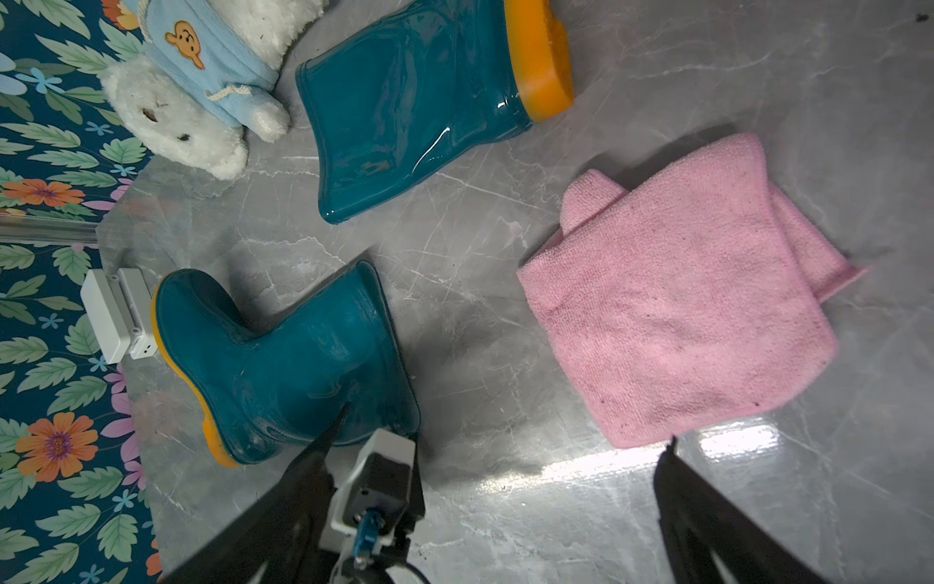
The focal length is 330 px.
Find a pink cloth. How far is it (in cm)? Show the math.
Location: (676, 284)
Edges: (632, 192), (769, 409)
Apparent size = √((769 - 632)² + (409 - 192)²) = 257 px
Physical size ≈ 15.8 cm
Depth = focal length × physical size / apparent size = 330 × 15.8 / 257 = 20.3 cm
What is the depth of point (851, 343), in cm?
20.1
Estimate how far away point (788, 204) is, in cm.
20.8
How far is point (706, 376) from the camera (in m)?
0.222
